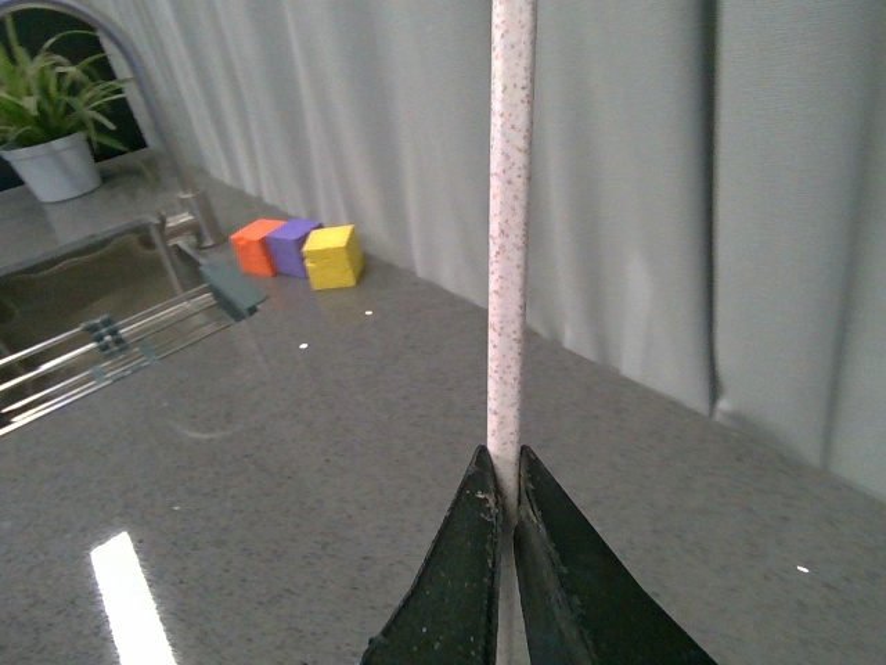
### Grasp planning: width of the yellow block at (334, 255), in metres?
I'd estimate 0.077 metres.

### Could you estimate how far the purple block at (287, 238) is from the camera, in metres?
It's roughly 0.764 metres from the lens.

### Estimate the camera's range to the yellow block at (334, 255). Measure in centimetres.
About 72.4 centimetres from the camera.

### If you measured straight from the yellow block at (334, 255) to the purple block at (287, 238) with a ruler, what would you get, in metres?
Approximately 0.089 metres.

